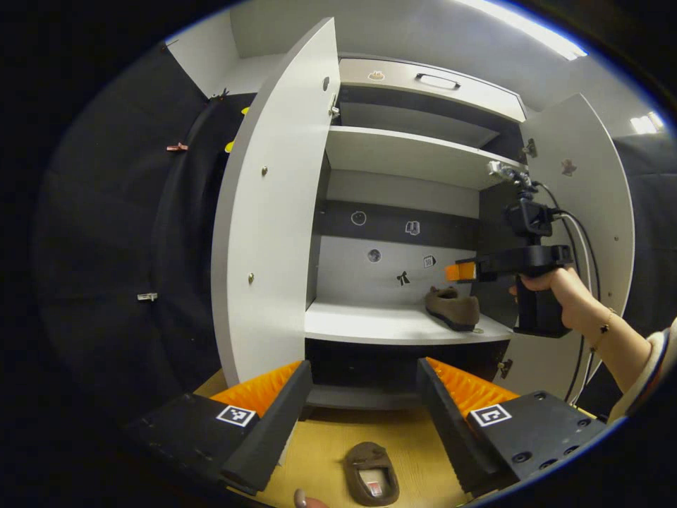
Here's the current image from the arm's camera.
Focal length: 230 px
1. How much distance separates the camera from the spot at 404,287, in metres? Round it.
It's 0.65 m away.
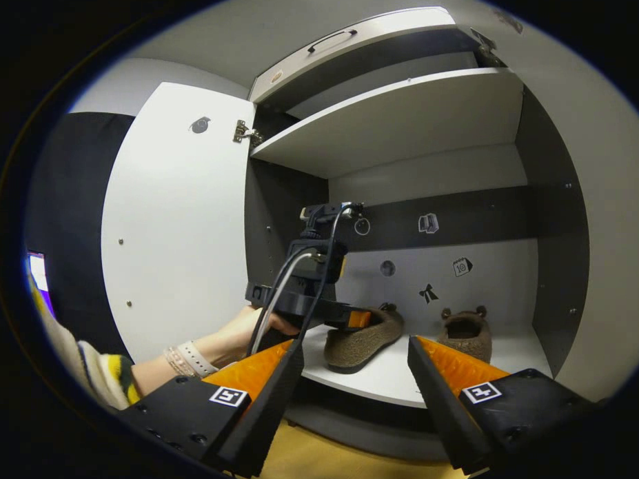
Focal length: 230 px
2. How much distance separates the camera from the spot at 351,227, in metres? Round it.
It's 0.56 m away.
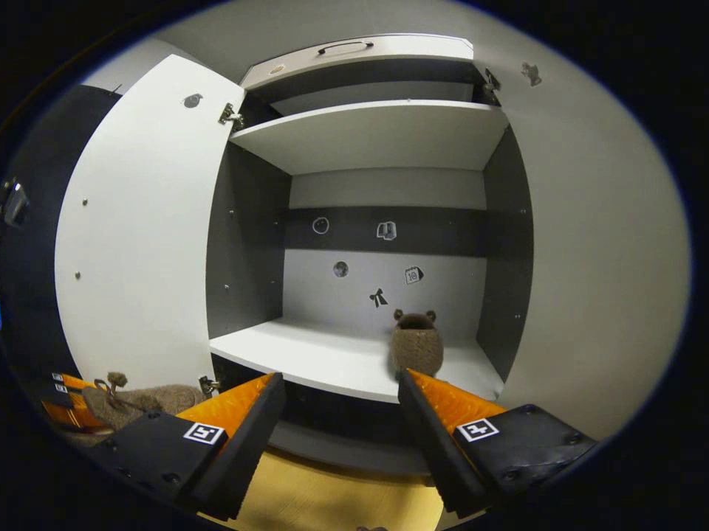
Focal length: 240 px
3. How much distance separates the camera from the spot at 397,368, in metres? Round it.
It's 0.30 m away.
